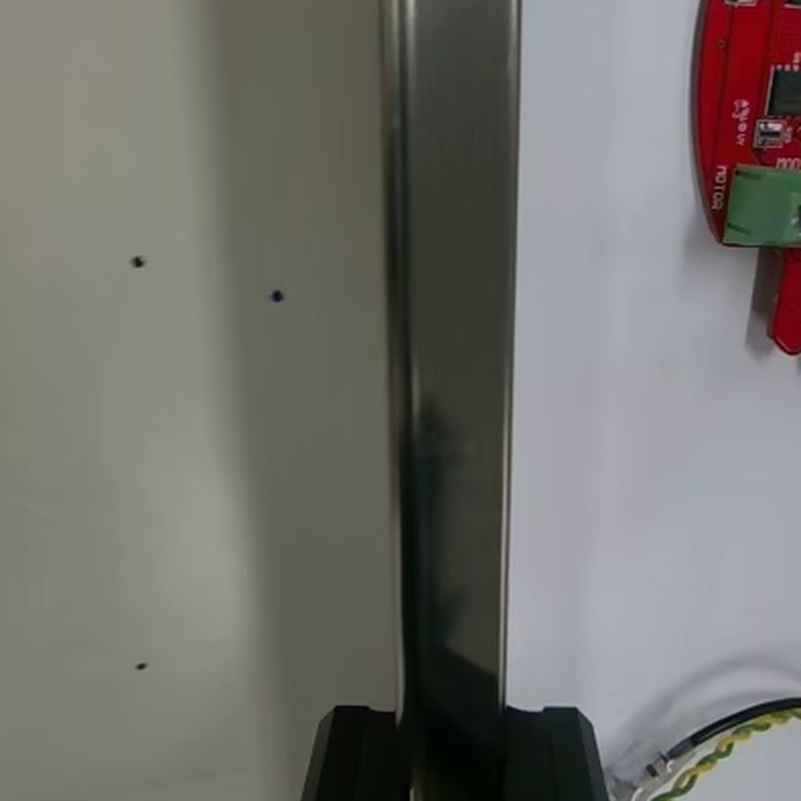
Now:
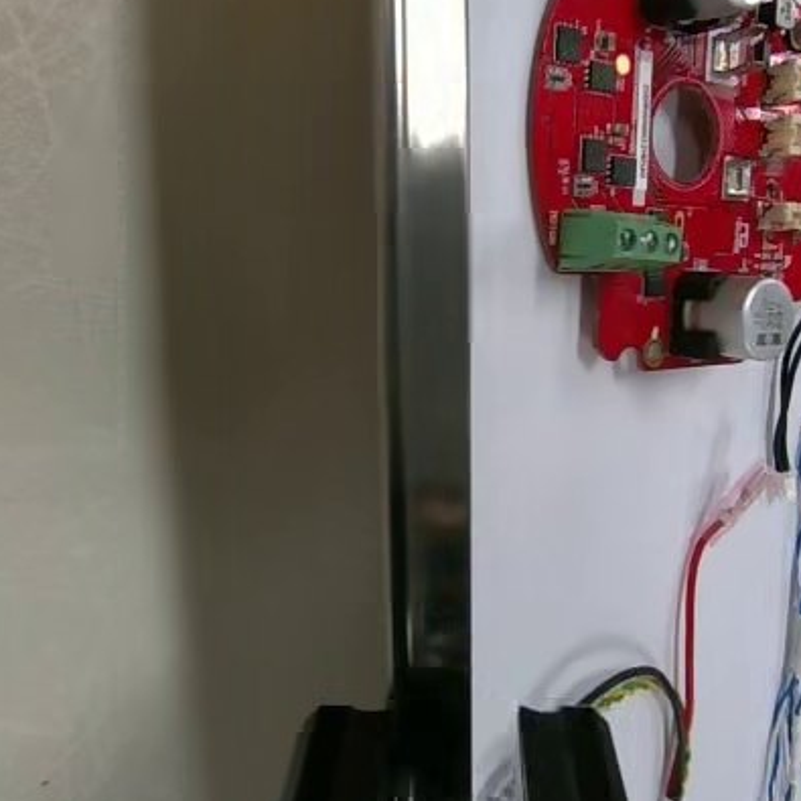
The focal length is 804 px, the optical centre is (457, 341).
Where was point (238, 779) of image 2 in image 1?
out of view
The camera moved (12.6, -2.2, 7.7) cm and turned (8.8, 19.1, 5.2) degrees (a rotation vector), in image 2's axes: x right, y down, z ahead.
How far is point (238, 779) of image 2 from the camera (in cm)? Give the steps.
Same point in image 1: out of view, so can't triangulate
Estimated depth ≈ 14.0 cm
